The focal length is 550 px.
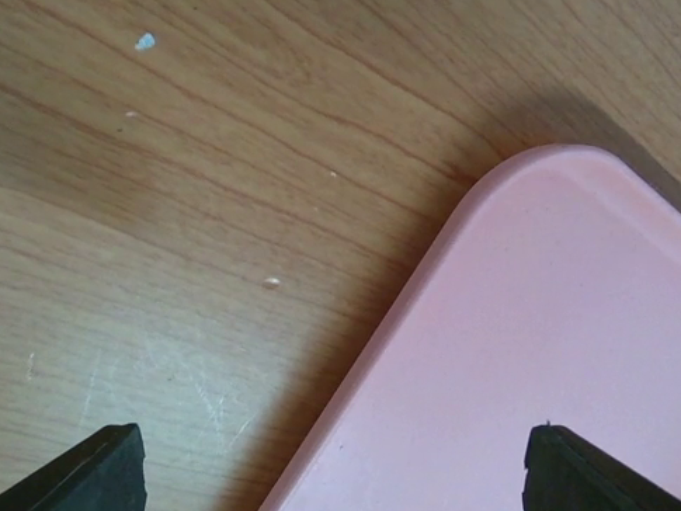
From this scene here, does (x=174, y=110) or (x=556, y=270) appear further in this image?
(x=556, y=270)

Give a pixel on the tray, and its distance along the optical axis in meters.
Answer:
(562,315), 0.181 meters

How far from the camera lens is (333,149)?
0.435 ft

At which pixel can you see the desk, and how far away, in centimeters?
[98,132], 11.3 centimeters

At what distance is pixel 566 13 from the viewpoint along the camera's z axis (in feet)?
0.459

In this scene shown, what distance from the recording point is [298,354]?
0.502ft

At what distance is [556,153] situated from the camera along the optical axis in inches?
5.42

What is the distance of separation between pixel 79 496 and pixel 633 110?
167 millimetres

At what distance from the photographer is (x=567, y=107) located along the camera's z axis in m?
0.152

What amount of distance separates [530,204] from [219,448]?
0.371ft

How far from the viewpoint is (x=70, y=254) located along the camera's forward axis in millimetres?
121

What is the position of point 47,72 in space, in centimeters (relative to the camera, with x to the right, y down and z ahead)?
(-5.7, -3.6, 10.5)

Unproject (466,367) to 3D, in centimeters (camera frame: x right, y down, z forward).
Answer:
(4.0, 3.5, 17.5)

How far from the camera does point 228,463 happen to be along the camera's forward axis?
0.160 metres

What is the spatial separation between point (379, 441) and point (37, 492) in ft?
0.401

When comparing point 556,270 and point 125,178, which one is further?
point 556,270

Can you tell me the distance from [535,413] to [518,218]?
0.080 m

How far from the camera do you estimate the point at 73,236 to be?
119 mm
